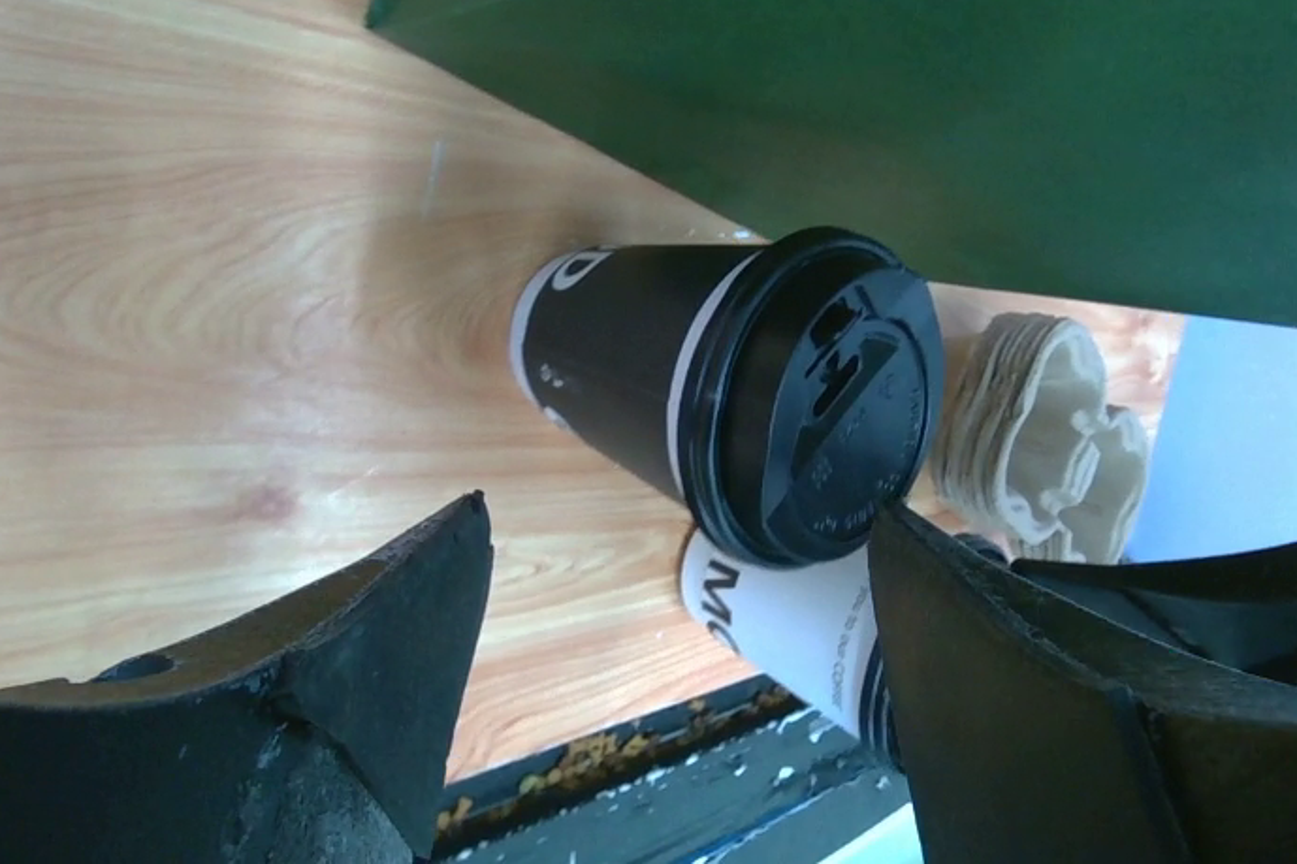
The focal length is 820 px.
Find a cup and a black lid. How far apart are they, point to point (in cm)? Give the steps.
Cup: pixel (735, 364), depth ≈ 18.3 cm
Black lid: pixel (823, 364), depth ≈ 19.0 cm
Offset in the image plane ≈ 2.1 cm
Depth offset = 19.0 - 18.3 = 0.7 cm
Distance = √(offset in the image plane² + depth offset²) = √(2.1² + 0.7²) = 2.2 cm
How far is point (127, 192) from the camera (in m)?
0.19
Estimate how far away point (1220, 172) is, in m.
0.15
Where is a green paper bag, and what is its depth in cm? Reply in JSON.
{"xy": [1162, 134], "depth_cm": 14.3}
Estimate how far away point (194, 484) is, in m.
0.21
